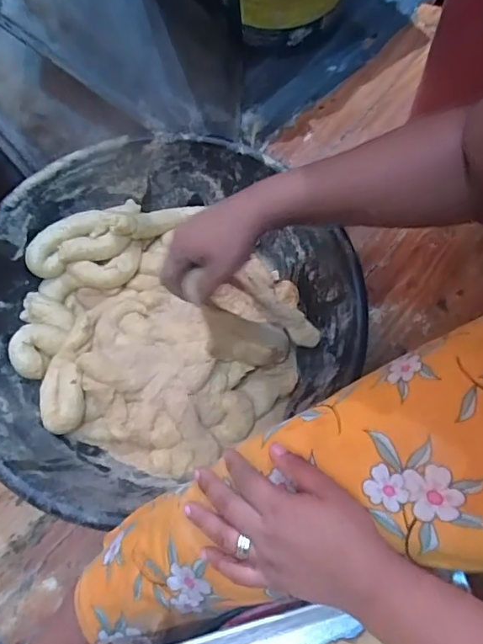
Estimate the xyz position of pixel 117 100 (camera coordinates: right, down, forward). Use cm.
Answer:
(-18.5, -32.9, 73.2)

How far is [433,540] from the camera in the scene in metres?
0.379

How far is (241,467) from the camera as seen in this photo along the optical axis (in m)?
0.396

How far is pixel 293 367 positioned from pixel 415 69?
63.0 cm

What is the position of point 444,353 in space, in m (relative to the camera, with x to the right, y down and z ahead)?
(0.174, 0.027, 0.426)

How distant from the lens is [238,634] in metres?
0.388

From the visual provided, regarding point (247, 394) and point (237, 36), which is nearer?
point (247, 394)

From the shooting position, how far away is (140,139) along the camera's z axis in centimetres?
74.4

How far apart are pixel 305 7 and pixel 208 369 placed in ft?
2.195

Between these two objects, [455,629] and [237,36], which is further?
[237,36]

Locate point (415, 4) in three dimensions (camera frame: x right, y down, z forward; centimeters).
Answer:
(34.9, -63.8, 99.8)

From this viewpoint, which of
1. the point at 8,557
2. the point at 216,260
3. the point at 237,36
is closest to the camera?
the point at 216,260

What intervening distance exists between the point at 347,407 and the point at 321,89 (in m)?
0.750

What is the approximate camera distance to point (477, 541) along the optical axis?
1.245 feet

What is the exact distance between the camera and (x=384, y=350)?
0.792m

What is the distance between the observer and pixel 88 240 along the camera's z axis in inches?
29.67

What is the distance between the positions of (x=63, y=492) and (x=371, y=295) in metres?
0.546

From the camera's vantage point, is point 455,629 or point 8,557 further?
point 8,557

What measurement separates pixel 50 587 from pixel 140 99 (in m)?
0.720

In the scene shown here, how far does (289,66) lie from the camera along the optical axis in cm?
97.9

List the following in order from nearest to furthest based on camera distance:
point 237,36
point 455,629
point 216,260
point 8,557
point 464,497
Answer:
point 455,629 → point 464,497 → point 216,260 → point 8,557 → point 237,36

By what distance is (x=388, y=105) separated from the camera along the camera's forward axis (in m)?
0.938

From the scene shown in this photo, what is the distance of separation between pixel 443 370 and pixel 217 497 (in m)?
0.210
